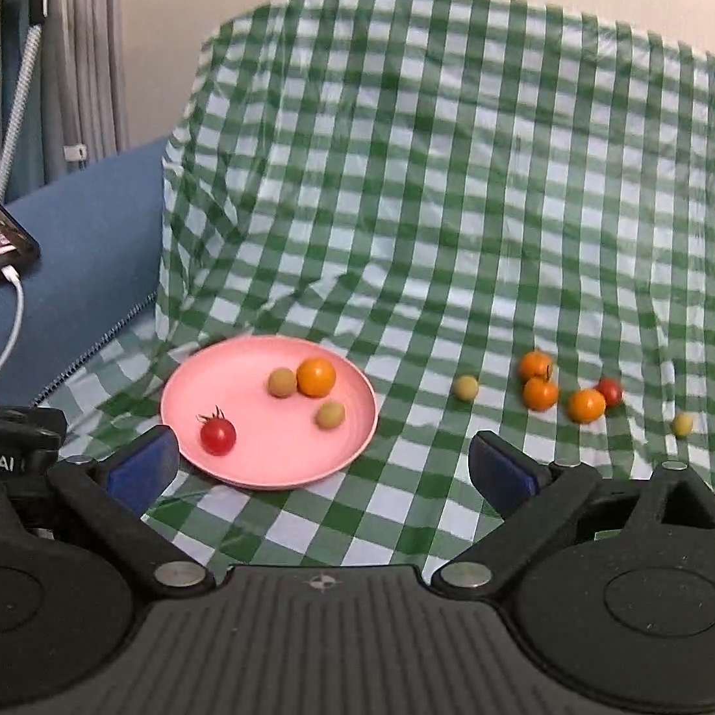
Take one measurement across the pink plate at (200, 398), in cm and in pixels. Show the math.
Actual span ≈ 19.9 cm
Edges: (160, 402), (376, 423)
Apparent span = √((376 - 160)² + (423 - 402)²) = 217 px
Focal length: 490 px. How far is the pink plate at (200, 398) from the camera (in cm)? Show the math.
Depth = focal length · actual span / apparent span = 490 · 19.9 / 217 = 44.9 cm
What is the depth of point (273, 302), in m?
0.583
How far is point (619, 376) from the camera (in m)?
0.516
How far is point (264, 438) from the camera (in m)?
0.429
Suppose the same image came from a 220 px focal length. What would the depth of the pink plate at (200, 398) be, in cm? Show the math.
Depth = focal length · actual span / apparent span = 220 · 19.9 / 217 = 20.2 cm
